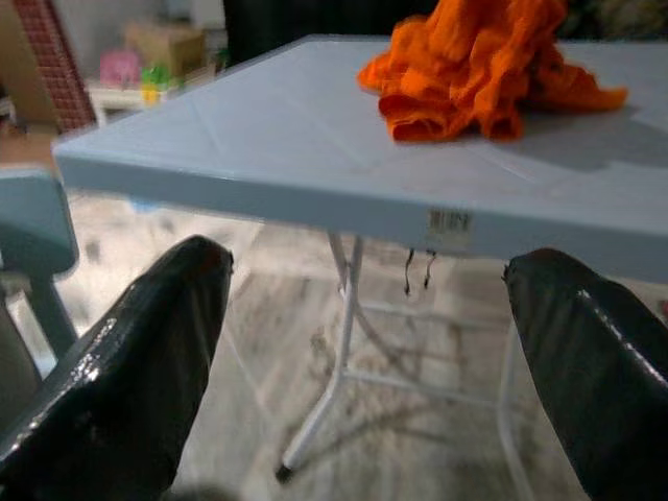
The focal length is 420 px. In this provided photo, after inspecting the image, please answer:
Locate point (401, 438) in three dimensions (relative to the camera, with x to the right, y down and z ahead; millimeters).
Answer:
(151, 428, 932)

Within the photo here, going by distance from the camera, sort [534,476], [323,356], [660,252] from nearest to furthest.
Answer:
[660,252], [534,476], [323,356]

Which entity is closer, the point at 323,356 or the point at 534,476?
the point at 534,476

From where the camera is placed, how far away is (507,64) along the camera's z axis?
1.154 ft

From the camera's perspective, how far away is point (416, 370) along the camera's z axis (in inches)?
42.50

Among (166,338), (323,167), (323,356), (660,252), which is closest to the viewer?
(166,338)

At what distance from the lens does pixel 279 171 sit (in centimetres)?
35.7

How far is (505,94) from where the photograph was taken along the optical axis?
369mm

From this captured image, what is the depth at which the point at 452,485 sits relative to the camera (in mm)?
851

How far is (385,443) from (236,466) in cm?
32.5

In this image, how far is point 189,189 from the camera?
370mm

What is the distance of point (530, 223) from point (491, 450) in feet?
2.589

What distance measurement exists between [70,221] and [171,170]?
17.77 inches

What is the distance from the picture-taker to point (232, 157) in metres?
0.384

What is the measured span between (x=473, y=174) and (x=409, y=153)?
6.3 centimetres

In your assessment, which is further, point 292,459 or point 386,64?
point 292,459

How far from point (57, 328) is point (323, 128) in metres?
0.631

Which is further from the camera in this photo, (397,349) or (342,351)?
(397,349)

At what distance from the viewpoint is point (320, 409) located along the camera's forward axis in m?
0.887

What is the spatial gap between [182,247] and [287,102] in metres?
0.465

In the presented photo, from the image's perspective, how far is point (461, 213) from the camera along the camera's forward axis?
0.304 metres

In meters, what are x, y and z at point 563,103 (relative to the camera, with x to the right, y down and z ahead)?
(0.249, -0.153, 0.454)

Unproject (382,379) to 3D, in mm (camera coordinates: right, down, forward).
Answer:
(120, 324, 1022)
